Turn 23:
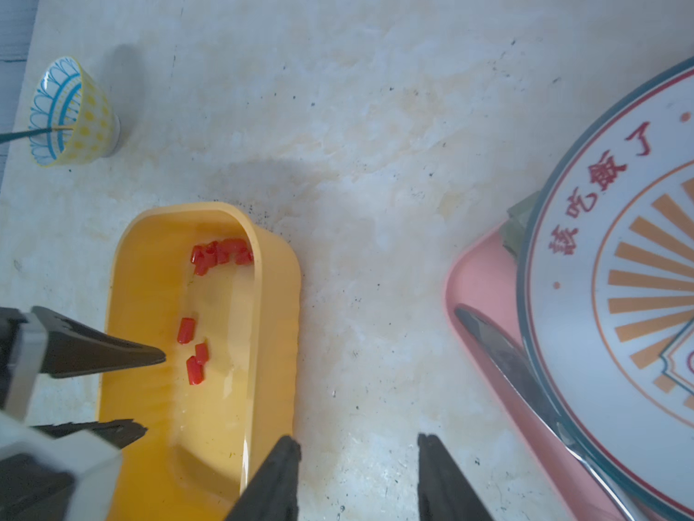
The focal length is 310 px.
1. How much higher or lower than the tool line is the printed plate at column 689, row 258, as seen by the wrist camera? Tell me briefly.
2.4 cm up in the tool frame.
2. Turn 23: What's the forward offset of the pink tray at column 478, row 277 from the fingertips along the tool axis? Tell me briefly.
11.3 cm from the fingertips.
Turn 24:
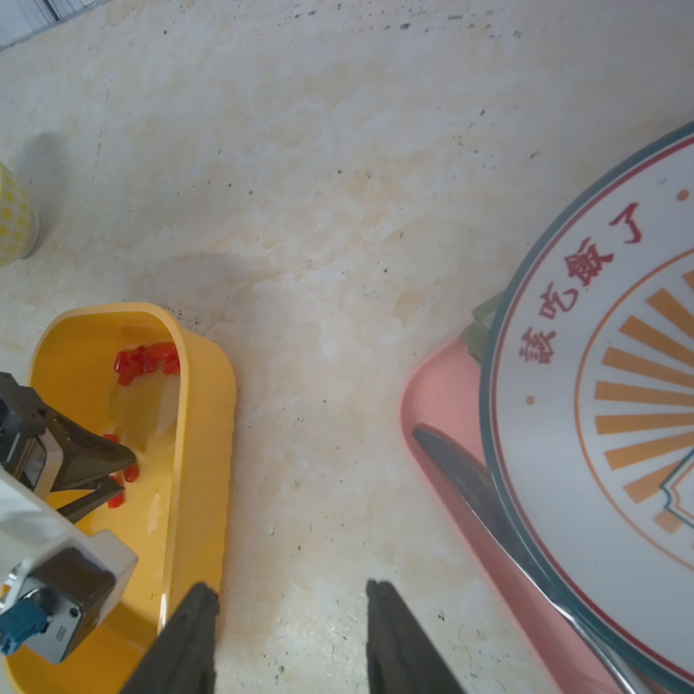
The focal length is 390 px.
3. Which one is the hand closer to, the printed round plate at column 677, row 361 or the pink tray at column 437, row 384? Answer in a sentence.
The pink tray is nearest.
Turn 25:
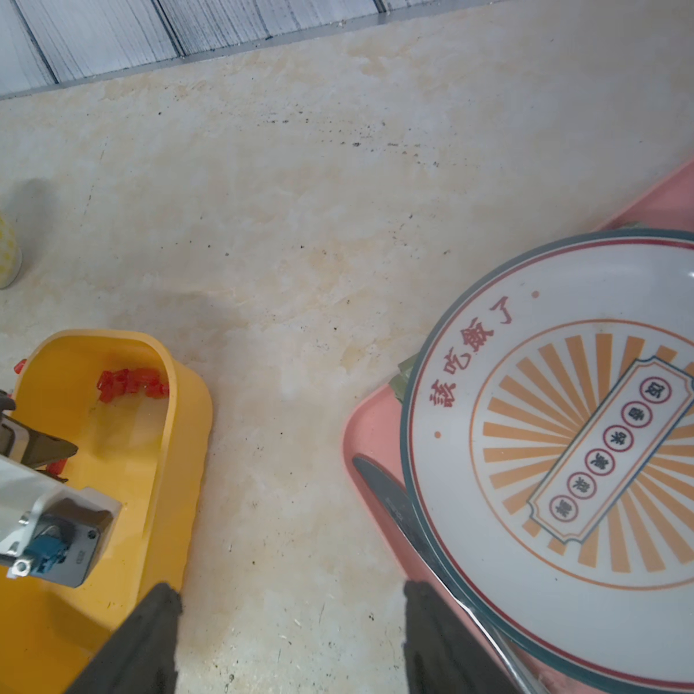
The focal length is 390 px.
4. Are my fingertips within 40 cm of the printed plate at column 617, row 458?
yep
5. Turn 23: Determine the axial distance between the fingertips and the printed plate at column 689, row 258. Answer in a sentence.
That'd be 7.3 cm.
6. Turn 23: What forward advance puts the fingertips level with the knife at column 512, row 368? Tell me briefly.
About 7.9 cm, forward only.
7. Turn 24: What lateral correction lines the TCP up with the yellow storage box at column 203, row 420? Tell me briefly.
5.4 cm left, more or less.
